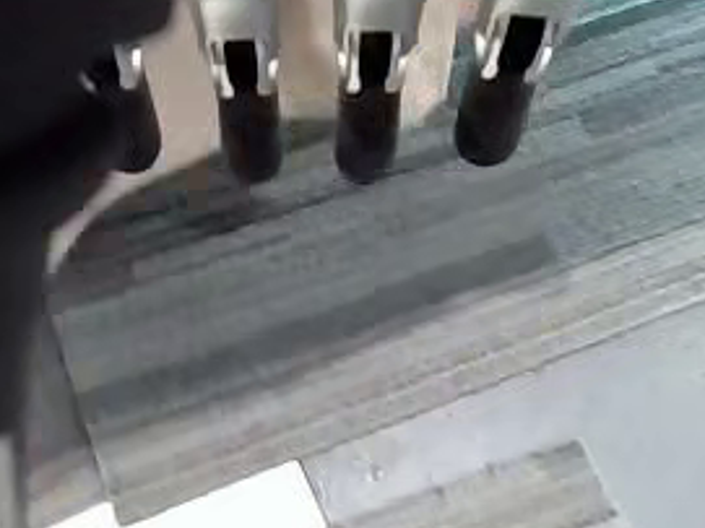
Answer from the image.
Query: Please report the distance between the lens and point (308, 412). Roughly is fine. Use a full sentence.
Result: In camera coordinates, point (308, 412) has a depth of 62 cm.
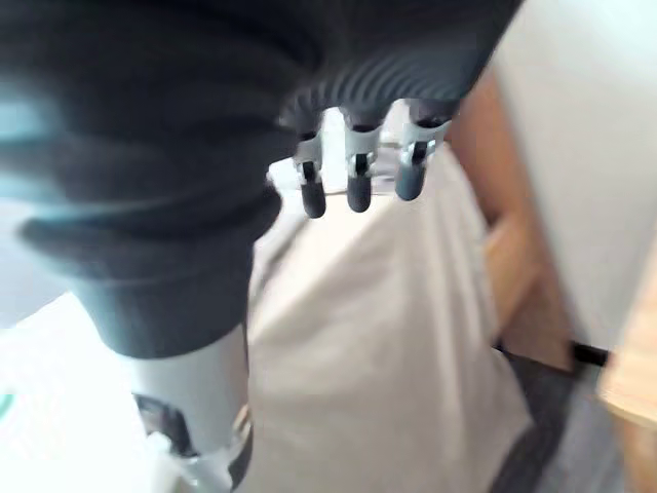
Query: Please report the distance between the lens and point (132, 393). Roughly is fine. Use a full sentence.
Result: In camera coordinates, point (132, 393) has a depth of 7 cm.
